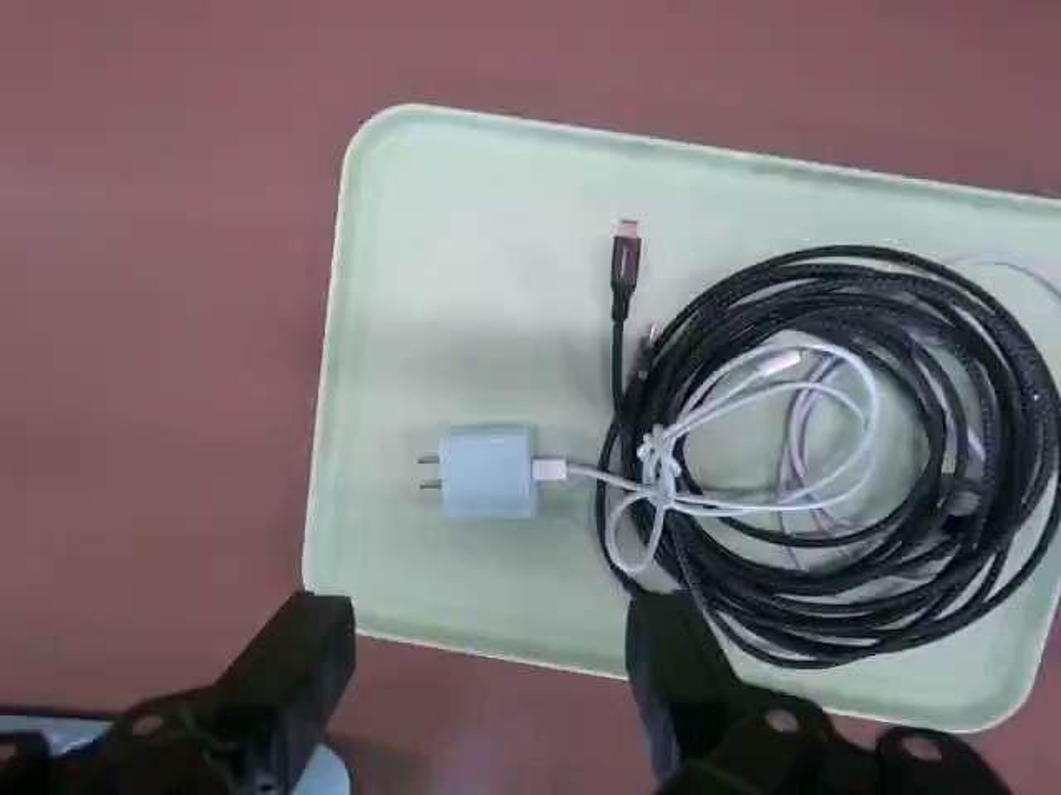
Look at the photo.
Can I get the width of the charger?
Approximately 4.7 cm
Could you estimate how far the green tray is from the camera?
Approximately 31.4 cm
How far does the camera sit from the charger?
Approximately 31.5 cm
